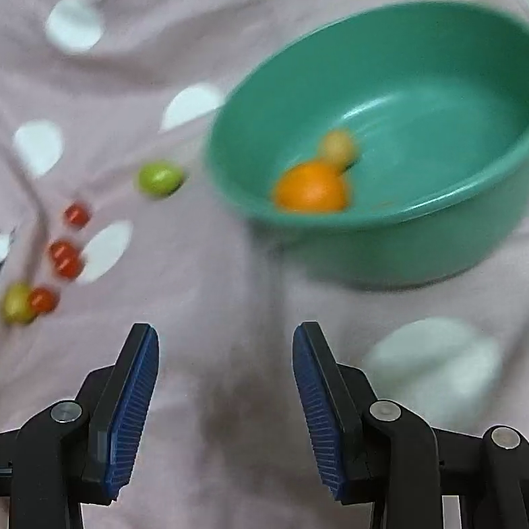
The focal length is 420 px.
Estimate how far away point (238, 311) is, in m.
0.20
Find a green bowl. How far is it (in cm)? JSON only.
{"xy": [442, 94], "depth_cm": 26.6}
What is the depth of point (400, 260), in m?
0.17
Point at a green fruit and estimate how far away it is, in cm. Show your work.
Position in the image: (158, 179)
Edges: (139, 170), (180, 186)
Size in pixels = √((180 - 139)² + (186 - 170)²) = 44 px
Actual size ≈ 4.2 cm
Depth = focal length × actual size / size in pixels = 420 × 4.2 / 44 = 40.1 cm
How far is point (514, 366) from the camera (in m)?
0.14
